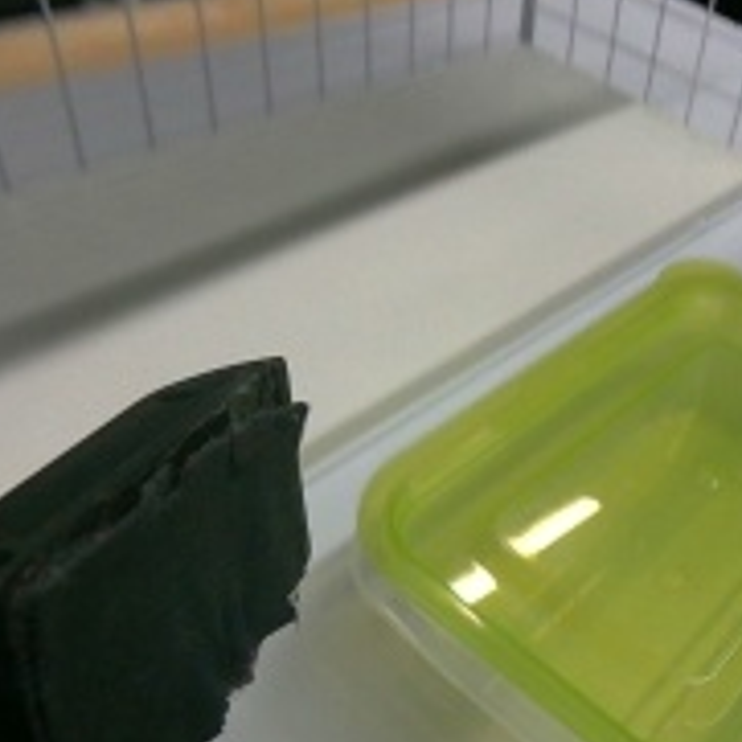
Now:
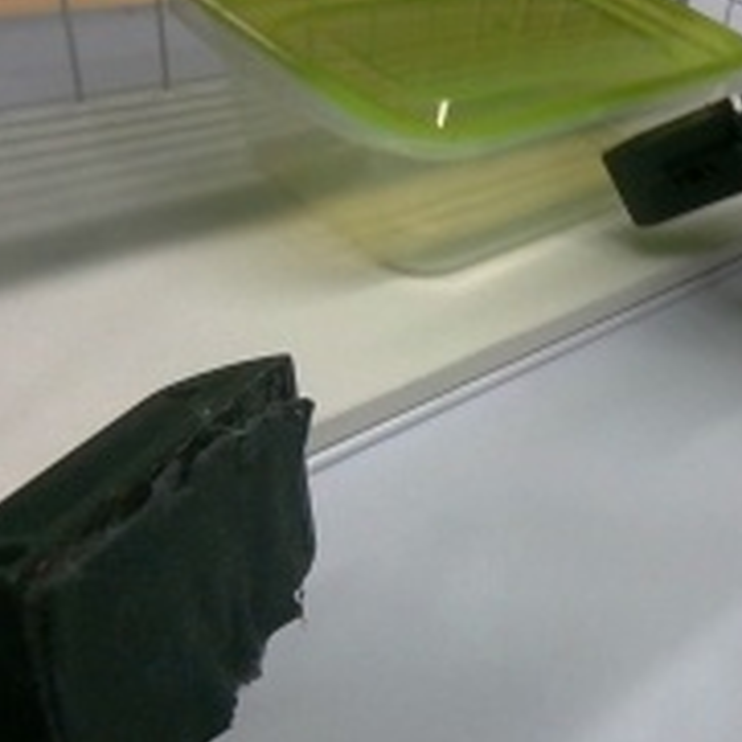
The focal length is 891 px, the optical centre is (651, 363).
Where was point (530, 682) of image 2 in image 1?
[375, 741]
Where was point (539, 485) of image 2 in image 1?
hidden
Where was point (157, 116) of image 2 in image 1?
out of view
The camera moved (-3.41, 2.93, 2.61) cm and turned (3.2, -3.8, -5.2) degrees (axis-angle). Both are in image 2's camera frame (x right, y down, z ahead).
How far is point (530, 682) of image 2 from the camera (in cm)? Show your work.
Match in image 1: (375, 741)
Lens distortion: small
With the camera's turn undone = (375, 741) rotated by (-3.2, 3.8, 5.2) degrees = (397, 769)
Shift in x = 397 - 530 = -133 px
Pixels from centre = 397 - 651 = -254 px
Depth = (focal length × move right - pixels from centre × move ahead) / shift = (891 × (-3.41) - (-254) × 2.61) / (-133) = (-3038.31 - (-662.94)) / (-133) = -2375.37 / (-133) = 17.9 cm
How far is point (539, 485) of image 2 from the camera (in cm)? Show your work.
Match in image 1: hidden, so can't triangulate
Estimated depth ≈ 21.4 cm
